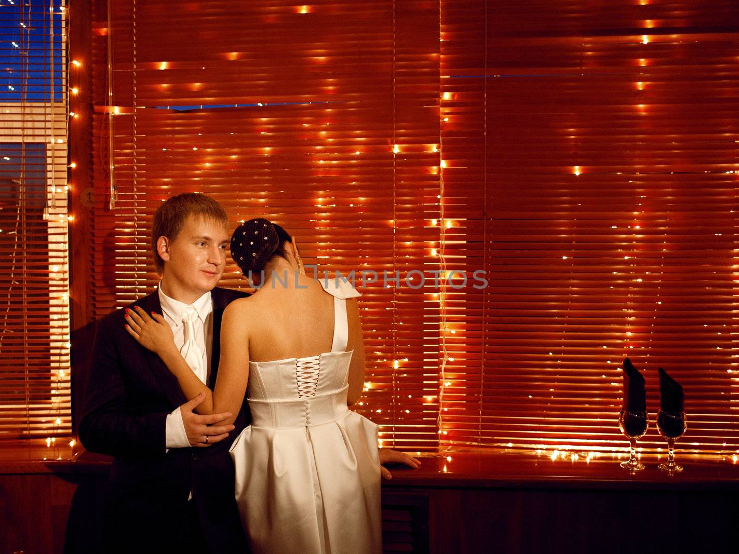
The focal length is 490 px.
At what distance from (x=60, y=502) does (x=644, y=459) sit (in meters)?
2.66

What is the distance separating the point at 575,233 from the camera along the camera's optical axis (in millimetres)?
2327

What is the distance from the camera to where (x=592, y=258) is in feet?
7.62

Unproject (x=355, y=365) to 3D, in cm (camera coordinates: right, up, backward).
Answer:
(-6, -37, -205)

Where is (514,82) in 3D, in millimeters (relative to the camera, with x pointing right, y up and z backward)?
(686, 921, -2349)

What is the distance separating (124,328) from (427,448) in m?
1.45

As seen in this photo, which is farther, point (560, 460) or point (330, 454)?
point (560, 460)

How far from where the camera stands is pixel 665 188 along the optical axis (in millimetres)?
2301

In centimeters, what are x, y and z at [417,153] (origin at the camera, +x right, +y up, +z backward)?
(22, 58, -233)

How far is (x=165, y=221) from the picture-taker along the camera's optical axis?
1885mm

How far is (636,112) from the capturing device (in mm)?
2320

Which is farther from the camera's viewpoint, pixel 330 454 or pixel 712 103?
pixel 712 103

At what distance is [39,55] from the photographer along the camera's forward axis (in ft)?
7.97

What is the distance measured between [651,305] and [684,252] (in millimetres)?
287

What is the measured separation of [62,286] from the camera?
2.42 meters

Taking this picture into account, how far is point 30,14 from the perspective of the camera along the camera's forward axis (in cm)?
242

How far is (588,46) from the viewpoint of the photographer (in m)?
2.33

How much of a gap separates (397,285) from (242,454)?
3.31ft

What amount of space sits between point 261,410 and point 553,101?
74.7 inches

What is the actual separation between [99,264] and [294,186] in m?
1.02

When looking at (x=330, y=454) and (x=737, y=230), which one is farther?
(x=737, y=230)
